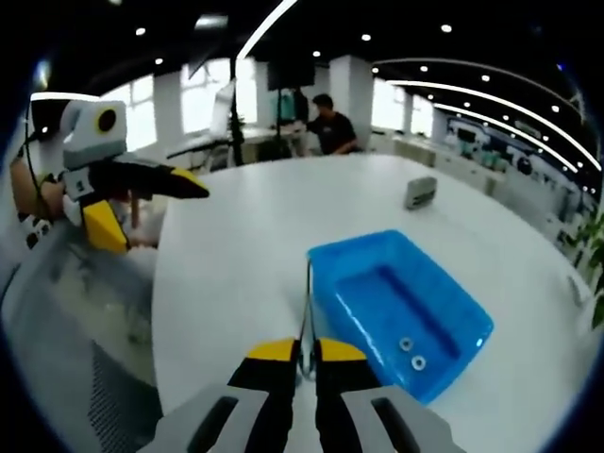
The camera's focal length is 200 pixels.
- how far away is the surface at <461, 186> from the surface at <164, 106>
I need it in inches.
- Just about 177.0 inches.
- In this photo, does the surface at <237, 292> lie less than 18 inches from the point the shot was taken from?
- yes
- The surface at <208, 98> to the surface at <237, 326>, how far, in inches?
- Roughly 167.0 inches in a straight line.
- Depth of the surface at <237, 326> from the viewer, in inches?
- It's 7.1 inches away.
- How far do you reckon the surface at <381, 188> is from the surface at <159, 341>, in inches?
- That's roughly 22.8 inches.
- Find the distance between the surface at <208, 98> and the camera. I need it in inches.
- The camera is 109.7 inches from the surface at <208, 98>.
